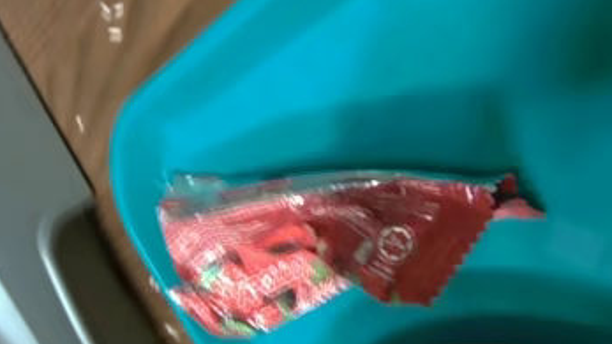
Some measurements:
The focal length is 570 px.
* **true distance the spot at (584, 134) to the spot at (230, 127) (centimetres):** 11
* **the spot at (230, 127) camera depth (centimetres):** 20
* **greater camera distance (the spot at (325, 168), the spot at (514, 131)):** spot at (325, 168)
